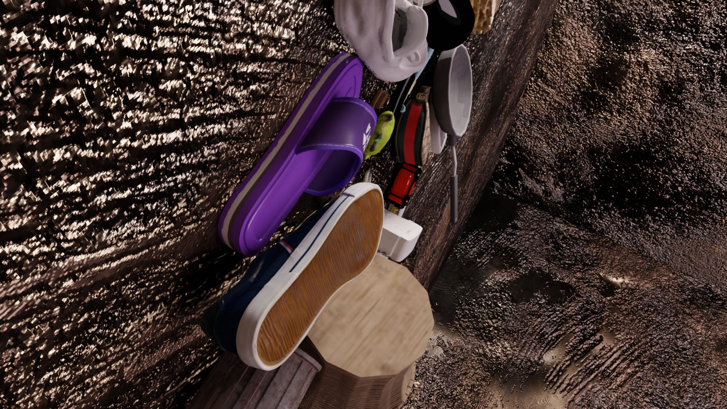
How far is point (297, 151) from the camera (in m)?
0.55
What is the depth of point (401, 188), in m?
1.06
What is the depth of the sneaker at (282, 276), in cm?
61.5
